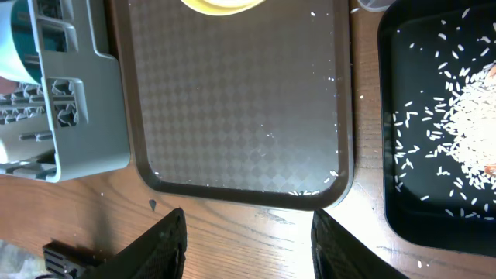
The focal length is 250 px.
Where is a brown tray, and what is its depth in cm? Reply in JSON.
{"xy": [236, 78], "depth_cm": 28.5}
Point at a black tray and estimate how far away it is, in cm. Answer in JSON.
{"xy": [421, 222], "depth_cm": 21.7}
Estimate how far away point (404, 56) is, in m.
0.208
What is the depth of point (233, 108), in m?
0.293
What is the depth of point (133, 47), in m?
0.354
